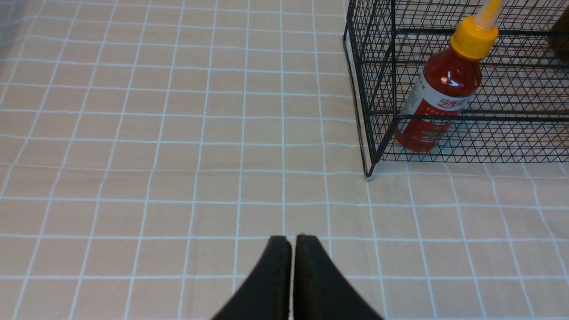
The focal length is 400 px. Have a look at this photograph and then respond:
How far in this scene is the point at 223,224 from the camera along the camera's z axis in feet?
1.364

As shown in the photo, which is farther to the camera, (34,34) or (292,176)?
(34,34)

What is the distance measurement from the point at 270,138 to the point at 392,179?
0.493 feet

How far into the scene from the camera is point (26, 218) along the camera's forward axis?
0.403m

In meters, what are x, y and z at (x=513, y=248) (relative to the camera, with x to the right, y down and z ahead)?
(0.238, 0.088, 0.423)

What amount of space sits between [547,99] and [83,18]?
64.7 centimetres

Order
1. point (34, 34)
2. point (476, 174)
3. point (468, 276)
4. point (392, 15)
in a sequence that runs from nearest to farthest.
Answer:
1. point (392, 15)
2. point (468, 276)
3. point (476, 174)
4. point (34, 34)

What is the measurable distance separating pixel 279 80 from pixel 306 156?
0.125m

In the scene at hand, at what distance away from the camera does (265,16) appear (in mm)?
597

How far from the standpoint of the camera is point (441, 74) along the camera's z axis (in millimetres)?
354

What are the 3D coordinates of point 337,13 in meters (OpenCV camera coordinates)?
(0.078, -0.231, 0.613)

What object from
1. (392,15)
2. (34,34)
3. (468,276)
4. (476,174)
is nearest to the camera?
(392,15)

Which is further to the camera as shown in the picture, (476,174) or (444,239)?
(476,174)

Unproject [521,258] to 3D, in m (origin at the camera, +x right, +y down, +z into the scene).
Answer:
(0.243, 0.097, 0.418)

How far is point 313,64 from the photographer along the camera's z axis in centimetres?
55.1

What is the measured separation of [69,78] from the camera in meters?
0.507

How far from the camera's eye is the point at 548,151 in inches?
19.46

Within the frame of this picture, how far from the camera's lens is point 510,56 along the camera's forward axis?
567 millimetres

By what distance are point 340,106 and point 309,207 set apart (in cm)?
15.4

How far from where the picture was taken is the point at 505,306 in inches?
15.34

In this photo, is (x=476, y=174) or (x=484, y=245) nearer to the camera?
(x=484, y=245)

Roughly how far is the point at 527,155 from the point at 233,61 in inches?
15.37

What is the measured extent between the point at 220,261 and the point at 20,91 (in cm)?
33.1
